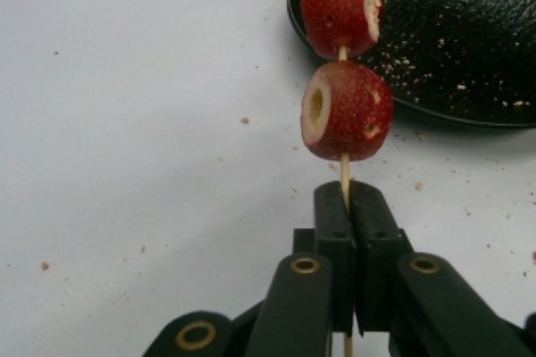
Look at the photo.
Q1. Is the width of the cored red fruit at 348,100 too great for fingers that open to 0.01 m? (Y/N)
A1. Y

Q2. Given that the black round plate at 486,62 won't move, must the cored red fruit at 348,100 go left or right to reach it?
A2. right

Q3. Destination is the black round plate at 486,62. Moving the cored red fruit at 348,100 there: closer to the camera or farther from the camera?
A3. farther

